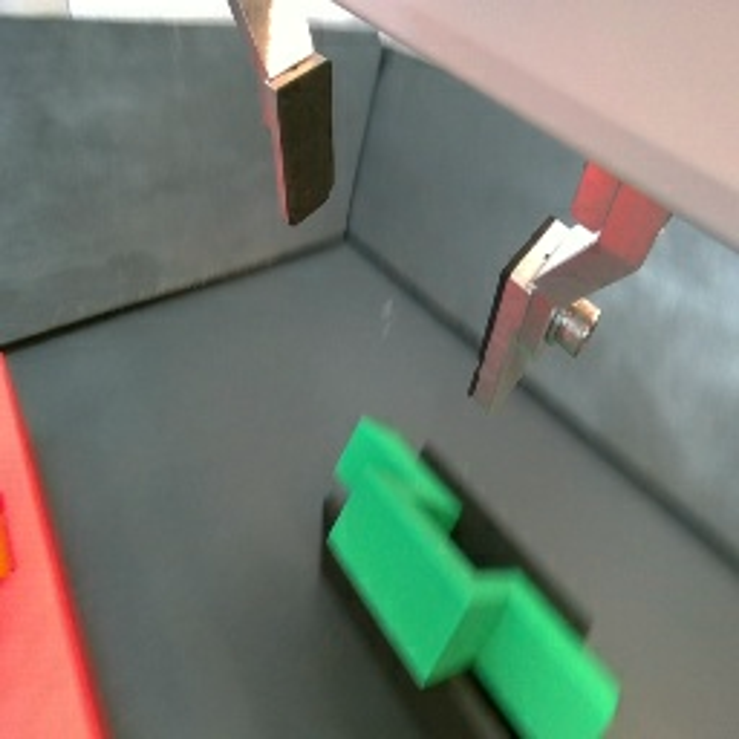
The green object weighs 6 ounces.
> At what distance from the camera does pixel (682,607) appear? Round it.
0.28 m or so.
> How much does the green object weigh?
6 ounces
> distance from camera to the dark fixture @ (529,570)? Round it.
The depth is 0.25 m.
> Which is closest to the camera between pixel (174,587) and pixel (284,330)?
The closer one is pixel (174,587).
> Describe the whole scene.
Two metal gripper fingers hang over a grey surface with grey walls around it. Below them, a green blocky object sits in a dark holder. Part of a red object shows at the left edge.
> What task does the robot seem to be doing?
Picking up or placing blocks
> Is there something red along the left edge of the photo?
Yes, a red object is partly in view there.
